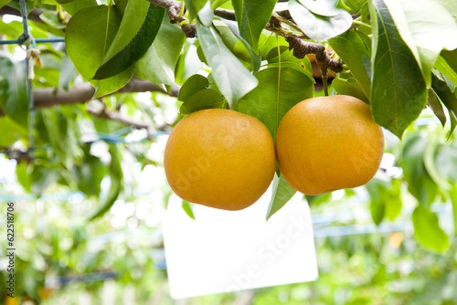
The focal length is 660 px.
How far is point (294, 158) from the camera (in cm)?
53.0
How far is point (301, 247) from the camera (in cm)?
73.9
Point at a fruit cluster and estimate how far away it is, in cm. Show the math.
Location: (253, 153)
Edge pixels: (165, 166), (383, 137)
Apparent size = sqrt((383 - 165)^2 + (166 - 137)^2) = 220 px
Physical size ≈ 17.3 cm
Depth = focal length * physical size / apparent size = 660 * 17.3 / 220 = 51.9 cm
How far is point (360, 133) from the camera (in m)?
0.52
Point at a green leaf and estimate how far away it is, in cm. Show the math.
Location: (225, 66)
Edge pixels: (196, 21), (243, 95)
Apparent size = sqrt((243 - 196)^2 + (95 - 21)^2) = 88 px
Physical size ≈ 6.4 cm
Depth = focal length * physical size / apparent size = 660 * 6.4 / 88 = 48.0 cm
